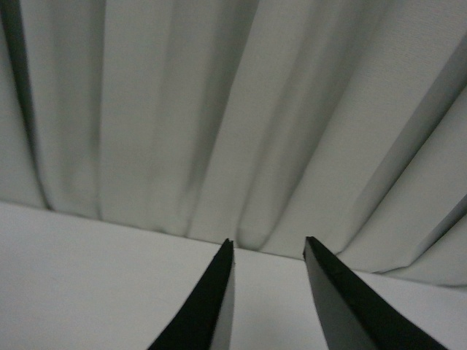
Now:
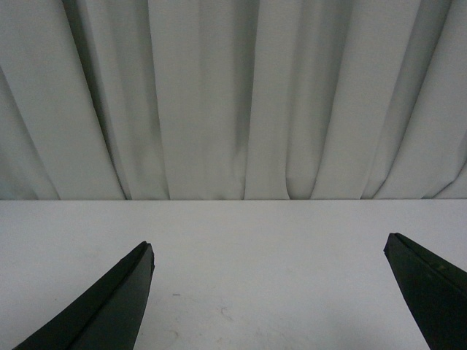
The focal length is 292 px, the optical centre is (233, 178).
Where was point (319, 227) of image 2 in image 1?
[260, 291]
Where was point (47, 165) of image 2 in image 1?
out of view
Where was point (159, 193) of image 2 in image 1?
[89, 211]
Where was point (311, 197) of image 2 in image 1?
[261, 251]
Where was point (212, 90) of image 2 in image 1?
[170, 119]
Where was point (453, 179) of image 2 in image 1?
[407, 265]
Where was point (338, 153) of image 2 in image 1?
[299, 218]
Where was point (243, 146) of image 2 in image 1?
[196, 185]
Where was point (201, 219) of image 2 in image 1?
[129, 255]
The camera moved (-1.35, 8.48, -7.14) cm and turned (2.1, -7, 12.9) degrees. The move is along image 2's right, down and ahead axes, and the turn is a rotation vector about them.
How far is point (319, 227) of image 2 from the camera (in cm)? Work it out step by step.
In image 1: (260, 291)
Lens distortion: small
With the camera's turn undone = (260, 291) rotated by (-2.1, 7, -12.9) degrees = (324, 293)
Disparity in y = 293 − 227 = 66 px
Pixels from centre = 293 − 178 = 115 px
Depth = (focal length × move down − pixels from centre × move ahead) / disparity = (292 × 8.48 − 115 × (-7.14)) / 66 = (2476.16 − (-821.1)) / 66 = 3297.26 / 66 = 50.0 cm
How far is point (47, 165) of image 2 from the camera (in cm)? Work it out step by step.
In image 1: out of view, so can't triangulate
Depth by eye ≈ 51.1 cm
